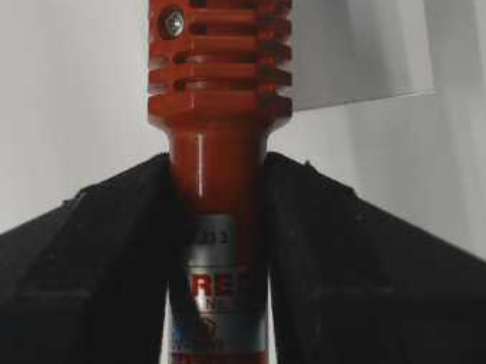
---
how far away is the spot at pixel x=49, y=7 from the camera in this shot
about 205 mm

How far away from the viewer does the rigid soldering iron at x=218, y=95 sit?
about 142 mm

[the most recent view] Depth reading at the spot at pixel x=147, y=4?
about 204 mm

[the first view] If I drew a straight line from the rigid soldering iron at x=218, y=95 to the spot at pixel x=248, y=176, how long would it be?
about 14 mm

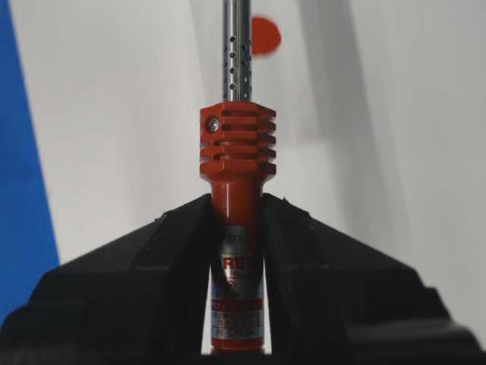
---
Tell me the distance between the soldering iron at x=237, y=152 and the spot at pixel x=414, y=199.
about 119 mm

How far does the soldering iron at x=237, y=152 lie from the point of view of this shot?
about 143 mm

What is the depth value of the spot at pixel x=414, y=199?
about 229 mm

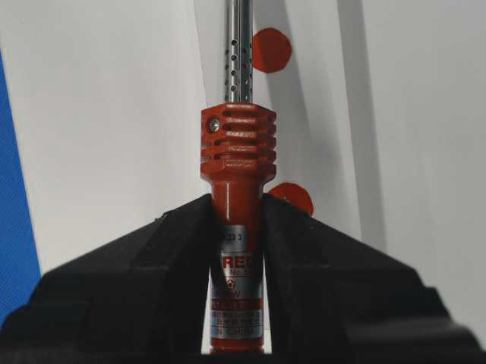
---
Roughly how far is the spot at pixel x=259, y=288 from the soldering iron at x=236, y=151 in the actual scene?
about 40 mm

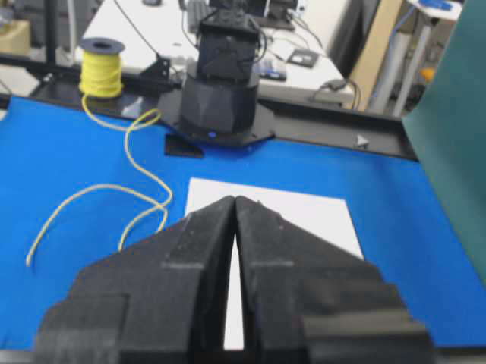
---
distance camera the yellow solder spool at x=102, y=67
about 773 mm

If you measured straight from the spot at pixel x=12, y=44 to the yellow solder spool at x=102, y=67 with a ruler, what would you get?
about 2159 mm

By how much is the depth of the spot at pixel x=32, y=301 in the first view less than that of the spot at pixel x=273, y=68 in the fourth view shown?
984 mm

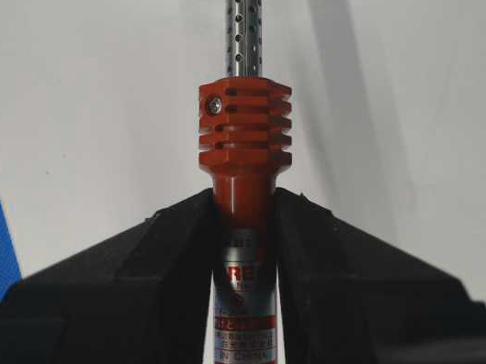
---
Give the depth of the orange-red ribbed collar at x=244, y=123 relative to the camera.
about 144 mm

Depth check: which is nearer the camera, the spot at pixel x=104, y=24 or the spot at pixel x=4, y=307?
the spot at pixel x=4, y=307

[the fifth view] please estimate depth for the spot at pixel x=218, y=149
about 147 mm

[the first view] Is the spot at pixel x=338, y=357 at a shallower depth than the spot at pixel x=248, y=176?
yes

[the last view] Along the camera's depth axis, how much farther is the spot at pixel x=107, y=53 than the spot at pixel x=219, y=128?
about 57 mm

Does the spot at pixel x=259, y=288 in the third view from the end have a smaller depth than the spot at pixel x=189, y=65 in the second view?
yes

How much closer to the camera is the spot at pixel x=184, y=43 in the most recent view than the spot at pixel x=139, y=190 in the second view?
32 mm

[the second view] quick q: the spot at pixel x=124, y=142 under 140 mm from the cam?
no

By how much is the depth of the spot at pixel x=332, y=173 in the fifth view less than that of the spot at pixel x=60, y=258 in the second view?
35 mm

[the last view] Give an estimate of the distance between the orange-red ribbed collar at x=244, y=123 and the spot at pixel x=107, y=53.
about 84 mm

